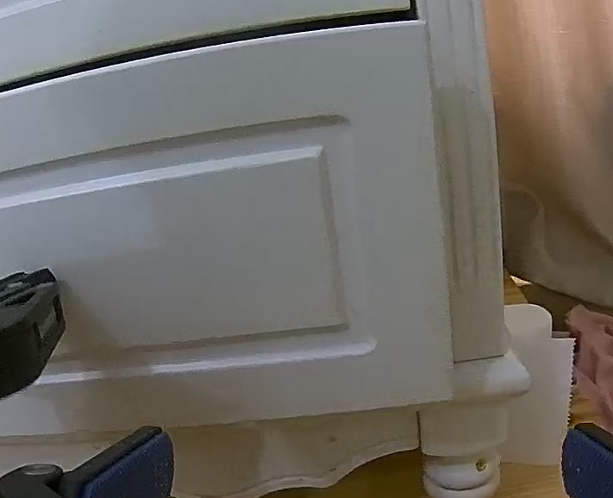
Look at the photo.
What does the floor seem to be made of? The floor seems to be made of wood.
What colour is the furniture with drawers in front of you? The furniture is white.
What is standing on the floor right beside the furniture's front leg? A paper roll
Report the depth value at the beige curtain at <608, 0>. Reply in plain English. The beige curtain at <608, 0> has a depth from the camera of 28.7 in.
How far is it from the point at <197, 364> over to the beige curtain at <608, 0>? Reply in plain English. Straight-line distance, the point at <197, 364> to the beige curtain at <608, 0>: 27.8 in.
